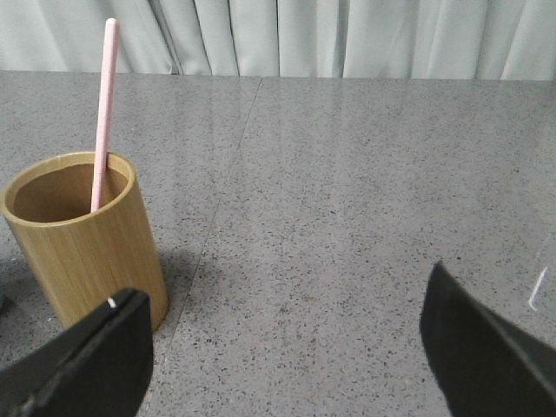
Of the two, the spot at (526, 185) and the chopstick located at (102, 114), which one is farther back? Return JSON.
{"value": "spot at (526, 185)"}
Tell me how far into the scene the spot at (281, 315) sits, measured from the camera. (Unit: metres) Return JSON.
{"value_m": 0.349}
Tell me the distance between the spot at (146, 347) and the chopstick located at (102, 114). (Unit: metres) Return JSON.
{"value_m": 0.217}
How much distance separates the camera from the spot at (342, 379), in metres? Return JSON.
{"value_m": 0.305}
